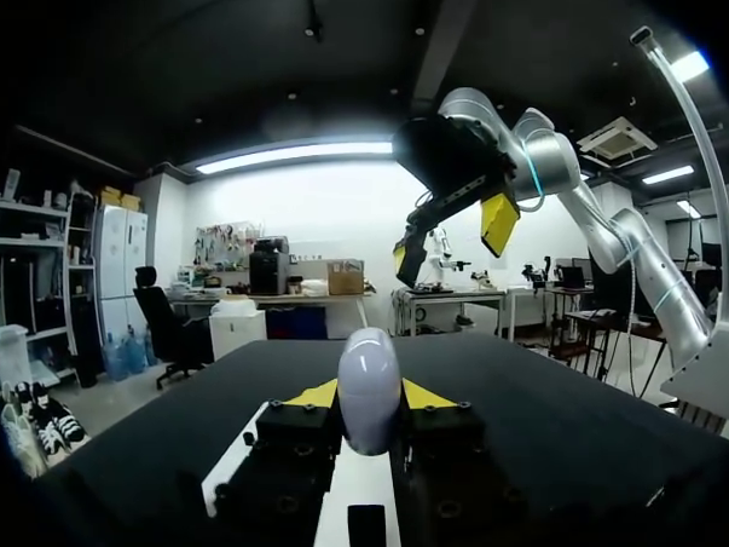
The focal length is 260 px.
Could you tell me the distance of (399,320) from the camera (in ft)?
9.038

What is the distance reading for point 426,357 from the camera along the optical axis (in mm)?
501

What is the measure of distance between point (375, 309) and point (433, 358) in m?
2.592

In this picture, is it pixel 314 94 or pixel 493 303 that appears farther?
pixel 314 94

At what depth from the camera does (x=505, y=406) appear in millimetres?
265

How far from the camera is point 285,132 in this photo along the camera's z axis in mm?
2924

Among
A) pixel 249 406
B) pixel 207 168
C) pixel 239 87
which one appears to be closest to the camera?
pixel 249 406

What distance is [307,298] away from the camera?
2.488m

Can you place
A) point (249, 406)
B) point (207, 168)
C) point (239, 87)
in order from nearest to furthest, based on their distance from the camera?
point (249, 406), point (239, 87), point (207, 168)

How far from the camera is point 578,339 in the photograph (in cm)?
235.7

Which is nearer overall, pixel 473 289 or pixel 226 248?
pixel 473 289

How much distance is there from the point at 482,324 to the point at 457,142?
10.569 ft

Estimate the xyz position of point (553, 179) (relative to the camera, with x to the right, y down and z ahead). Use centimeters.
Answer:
(27.3, -14.2, 28.0)

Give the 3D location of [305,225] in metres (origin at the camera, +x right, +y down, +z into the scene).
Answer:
(-0.751, -0.608, 3.142)

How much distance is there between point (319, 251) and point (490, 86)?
3083 millimetres

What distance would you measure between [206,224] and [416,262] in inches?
151.62

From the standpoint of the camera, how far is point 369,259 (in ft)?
10.174

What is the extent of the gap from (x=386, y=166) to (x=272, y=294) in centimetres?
216.6

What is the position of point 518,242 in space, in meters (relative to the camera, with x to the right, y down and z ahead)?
(2.120, -0.452, 3.068)

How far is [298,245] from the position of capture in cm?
312.5

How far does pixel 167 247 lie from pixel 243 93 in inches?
90.87

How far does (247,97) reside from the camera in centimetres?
242.6
